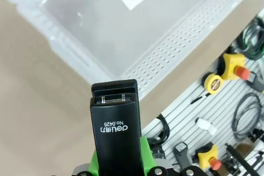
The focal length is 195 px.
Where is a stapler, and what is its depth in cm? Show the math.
Pixel: (116, 152)
Edge pixels: (96, 151), (140, 147)
Apparent size = √((140 - 96)² + (151 - 147)²) = 44 px
True size ≈ 2.7 cm
Depth = focal length · true size / apparent size = 195 · 2.7 / 44 = 12.0 cm
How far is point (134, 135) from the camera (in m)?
0.111
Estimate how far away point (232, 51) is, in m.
0.510
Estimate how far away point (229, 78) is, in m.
0.510
